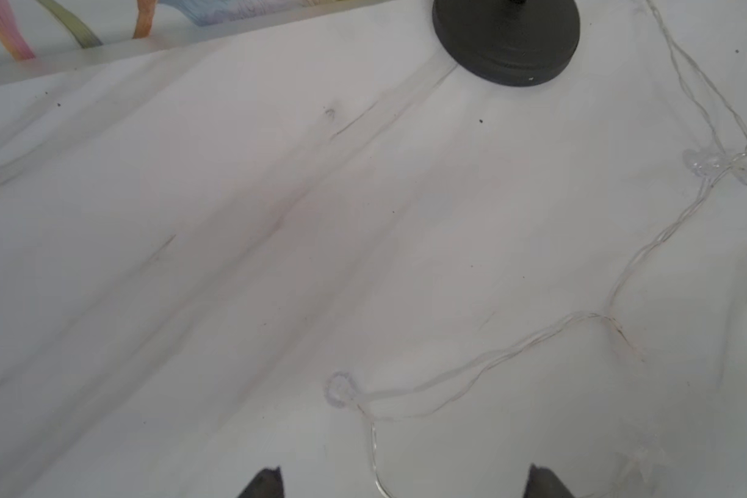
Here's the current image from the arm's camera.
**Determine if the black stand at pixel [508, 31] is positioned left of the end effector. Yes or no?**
no

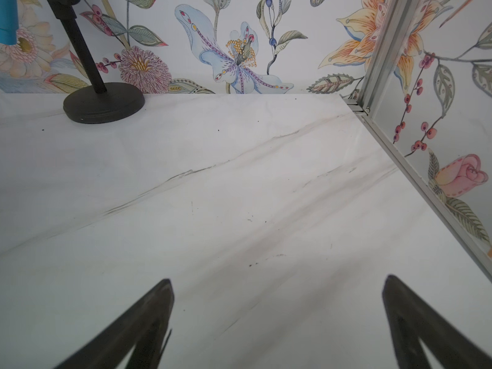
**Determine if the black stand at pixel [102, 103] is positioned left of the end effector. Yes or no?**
yes

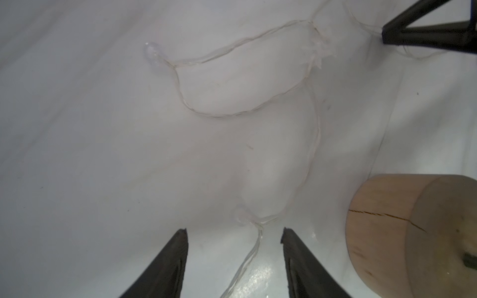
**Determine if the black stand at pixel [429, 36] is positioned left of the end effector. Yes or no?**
no

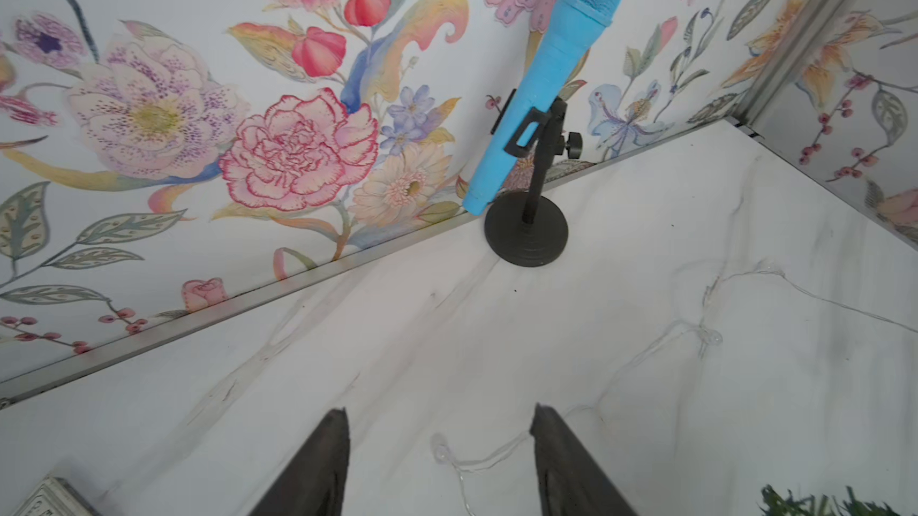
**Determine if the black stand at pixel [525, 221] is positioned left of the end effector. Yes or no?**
no

